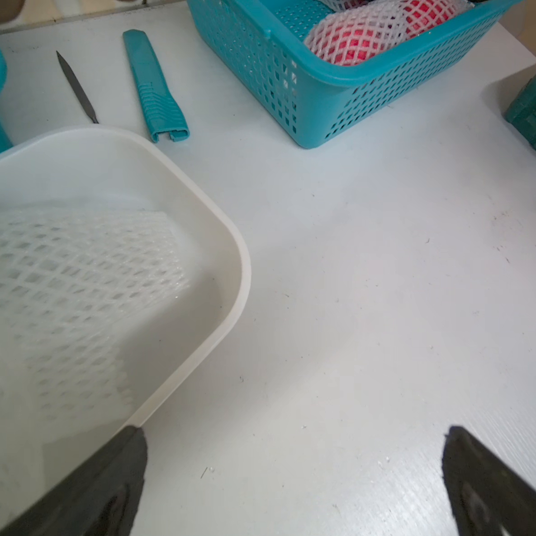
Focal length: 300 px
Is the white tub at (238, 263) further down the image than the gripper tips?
no

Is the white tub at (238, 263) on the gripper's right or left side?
left

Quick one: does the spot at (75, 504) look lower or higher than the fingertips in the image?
lower

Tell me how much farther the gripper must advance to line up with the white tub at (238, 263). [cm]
9.8

